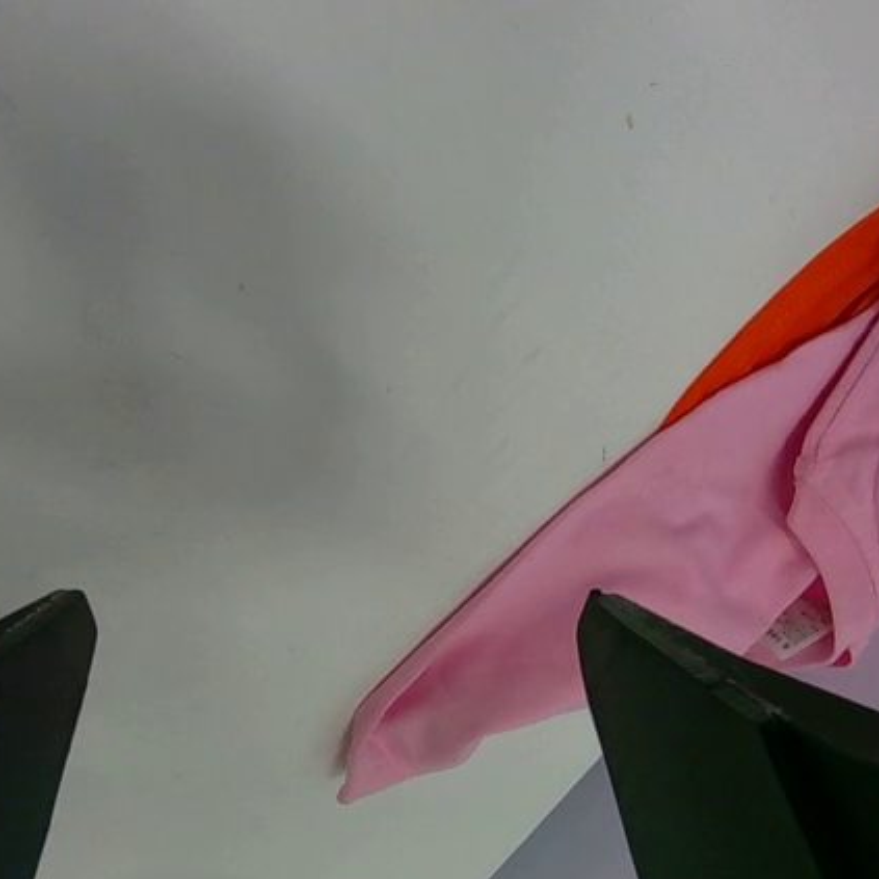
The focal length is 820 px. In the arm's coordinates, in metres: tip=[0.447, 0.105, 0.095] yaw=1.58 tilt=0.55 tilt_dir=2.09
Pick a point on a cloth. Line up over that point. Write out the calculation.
Cloth: pixel (744, 514)
Where the gripper would land: (174, 407)
Error right in the image ≈ 0.231 m
Error up in the image ≈ -0.102 m
Image right, in the arm's axes = (cos(yaw), sin(yaw)) = (cos(1.58), sin(1.58)) = (-0.009, 1.000)
Image up, in the arm's axes = (-sin(yaw), cos(yaw)) = (-1.000, -0.009)
Move = error right × image right + error up × image up = 0.231 × (-0.009, 1.000) + (-0.102) × (-1.000, -0.009) = (0.100, 0.232) m
Target = tip + move = (0.447, 0.105) + (0.100, 0.232) = (0.547, 0.337) m
Length of the move = √(0.100² + 0.232²) = 0.253 m
Lined up already (within 0.02 m)? 0.253 ≥ 0.02, so no
